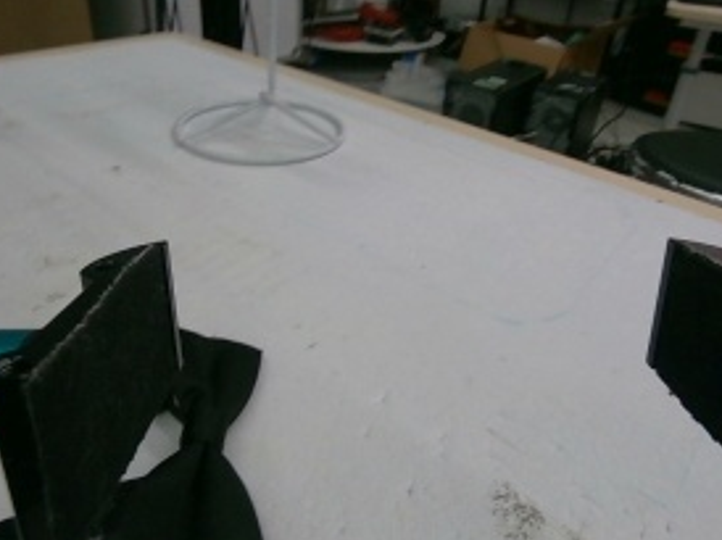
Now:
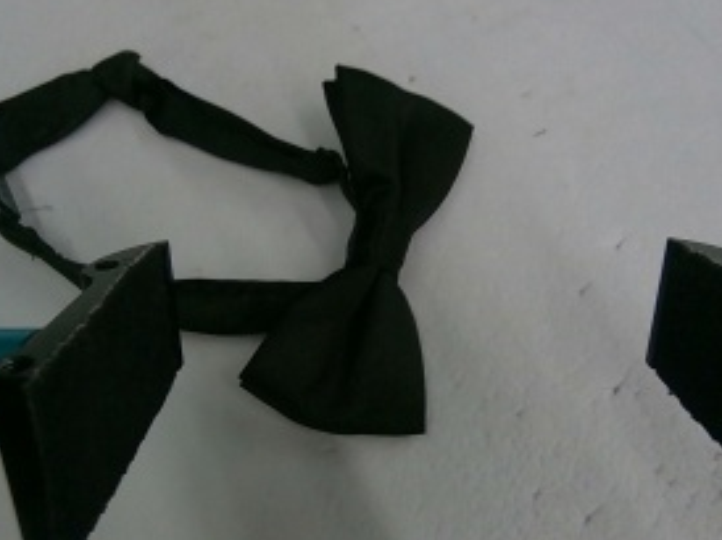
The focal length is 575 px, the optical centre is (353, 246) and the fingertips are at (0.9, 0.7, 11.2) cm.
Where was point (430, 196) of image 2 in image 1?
[238, 396]
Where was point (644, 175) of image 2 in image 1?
[388, 353]
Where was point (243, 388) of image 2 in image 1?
out of view
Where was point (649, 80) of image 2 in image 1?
[377, 300]
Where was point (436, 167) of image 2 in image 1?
[238, 377]
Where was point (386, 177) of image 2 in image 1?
[201, 388]
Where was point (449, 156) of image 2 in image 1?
[247, 369]
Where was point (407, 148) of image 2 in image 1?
[214, 369]
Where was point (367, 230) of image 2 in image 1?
[191, 422]
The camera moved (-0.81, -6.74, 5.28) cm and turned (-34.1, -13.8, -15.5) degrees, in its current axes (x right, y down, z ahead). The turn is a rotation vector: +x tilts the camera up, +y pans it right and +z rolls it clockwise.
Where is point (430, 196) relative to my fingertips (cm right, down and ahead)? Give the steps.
Same point in image 1: (238, 396)
Lens distortion: small
Corrected for the turn = (238, 396) rotated by (34.1, 13.8, 15.5) degrees = (391, 28)
Shift in y = 28 − 196 = -168 px
Pixels from centre = 28 − 246 = -218 px
Depth = (focal length × move down − pixels from centre × move ahead) / shift = (575 × (-6.74) − (-218) × 5.28) / (-168) = (-3875.5 − (-1151.04)) / (-168) = -2724.46 / (-168) = 16.2 cm
Right of the camera = (x − centre x) × depth / focal length = (430 − 353) × 16.2 / 575 = 2.2 cm
Down from the camera = (y − centre y) × depth / focal length = (196 − 246) × 16.2 / 575 = -1.4 cm
From the fingertips = (right, down, depth) − fingertips = (2.2, -1.4, 16.2) − (0.9, 0.7, 11.2) = (1.3, -2.1, 5.0) cm
Would the fingertips close on that exact spot? no
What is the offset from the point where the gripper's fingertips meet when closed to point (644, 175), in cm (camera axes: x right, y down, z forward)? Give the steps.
Same point in image 1: (388, 353)
Lens distortion: small
Corrected for the turn = (388, 353) rotated by (34.1, 13.8, 15.5) degrees = (559, 23)
Shift in y = 23 − 175 = -152 px
Pixels from centre = 23 − 246 = -223 px
Depth = (focal length × move down − pixels from centre × move ahead) / shift = (575 × (-6.74) − (-223) × 5.28) / (-152) = (-3875.5 − (-1177.44)) / (-152) = -2698.06 / (-152) = 17.8 cm
Right of the camera = (x − centre x) × depth / focal length = (644 − 353) × 17.8 / 575 = 9.0 cm
Down from the camera = (y − centre y) × depth / focal length = (175 − 246) × 17.8 / 575 = -2.2 cm
From the fingertips = (right, down, depth) − fingertips = (9.0, -2.2, 17.8) − (0.9, 0.7, 11.2) = (8.1, -2.9, 6.6) cm
Would the fingertips close on that exact spot? no
